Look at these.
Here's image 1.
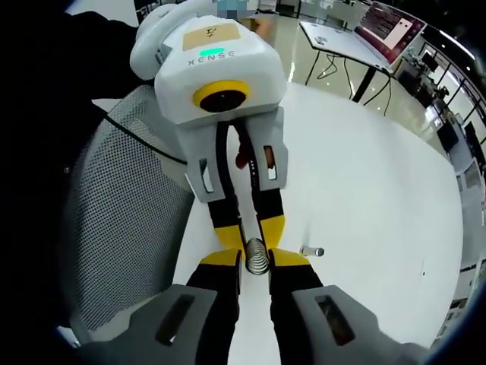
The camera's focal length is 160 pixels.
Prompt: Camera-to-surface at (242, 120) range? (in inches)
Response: 4.3 inches

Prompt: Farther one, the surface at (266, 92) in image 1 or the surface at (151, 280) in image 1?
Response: The surface at (151, 280) in image 1

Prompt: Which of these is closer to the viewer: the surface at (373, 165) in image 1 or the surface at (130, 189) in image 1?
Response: The surface at (130, 189) in image 1

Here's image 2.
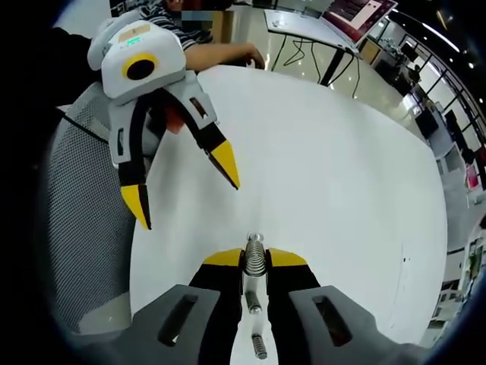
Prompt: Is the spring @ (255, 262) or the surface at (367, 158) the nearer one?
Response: The spring @ (255, 262)

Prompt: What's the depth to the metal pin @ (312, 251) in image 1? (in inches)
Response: 7.2 inches

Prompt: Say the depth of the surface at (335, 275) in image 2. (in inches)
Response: 8.1 inches

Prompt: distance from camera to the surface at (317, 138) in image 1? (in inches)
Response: 12.0 inches

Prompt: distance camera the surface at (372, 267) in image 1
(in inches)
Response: 7.8 inches

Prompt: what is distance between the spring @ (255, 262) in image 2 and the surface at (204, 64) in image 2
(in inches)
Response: 17.6 inches

